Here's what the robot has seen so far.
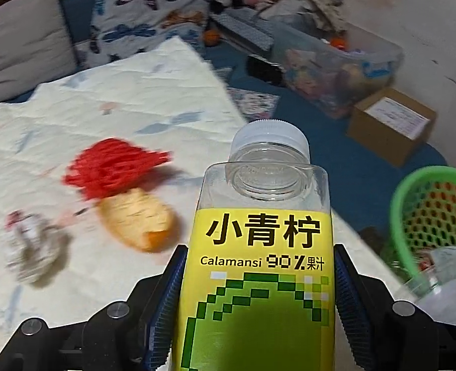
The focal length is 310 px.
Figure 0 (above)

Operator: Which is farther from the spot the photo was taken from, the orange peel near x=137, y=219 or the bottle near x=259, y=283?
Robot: orange peel
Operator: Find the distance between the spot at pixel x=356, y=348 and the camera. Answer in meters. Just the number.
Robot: 0.074
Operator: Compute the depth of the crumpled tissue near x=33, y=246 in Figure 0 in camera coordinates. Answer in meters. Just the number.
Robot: 0.209
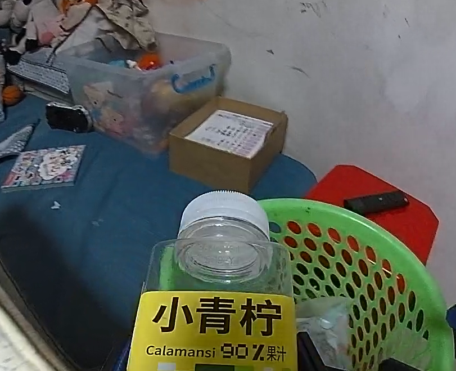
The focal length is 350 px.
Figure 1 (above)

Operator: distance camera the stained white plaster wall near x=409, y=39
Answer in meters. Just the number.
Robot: 0.626
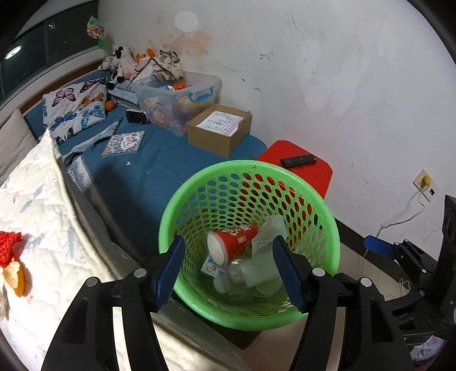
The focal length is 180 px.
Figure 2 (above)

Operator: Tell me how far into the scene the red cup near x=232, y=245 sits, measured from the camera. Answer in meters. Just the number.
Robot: 0.344
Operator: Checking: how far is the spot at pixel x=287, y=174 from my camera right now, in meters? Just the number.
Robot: 0.305
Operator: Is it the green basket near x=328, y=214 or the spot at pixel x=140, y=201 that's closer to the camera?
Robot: green basket near x=328, y=214
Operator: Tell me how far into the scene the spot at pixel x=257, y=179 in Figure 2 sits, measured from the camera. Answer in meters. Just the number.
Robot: 0.332
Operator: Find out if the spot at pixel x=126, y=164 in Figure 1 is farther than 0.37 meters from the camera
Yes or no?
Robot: yes
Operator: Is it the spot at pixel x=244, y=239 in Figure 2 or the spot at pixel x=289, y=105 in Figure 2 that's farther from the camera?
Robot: spot at pixel x=289, y=105 in Figure 2
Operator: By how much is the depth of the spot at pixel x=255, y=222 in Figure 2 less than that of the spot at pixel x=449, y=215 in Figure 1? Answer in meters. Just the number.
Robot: 0.306
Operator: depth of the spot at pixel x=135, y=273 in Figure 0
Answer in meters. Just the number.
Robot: 0.238
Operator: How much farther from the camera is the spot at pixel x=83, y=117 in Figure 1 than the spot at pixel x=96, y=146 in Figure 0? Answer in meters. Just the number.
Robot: 0.688
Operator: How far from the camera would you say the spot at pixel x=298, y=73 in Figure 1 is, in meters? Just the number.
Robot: 0.836
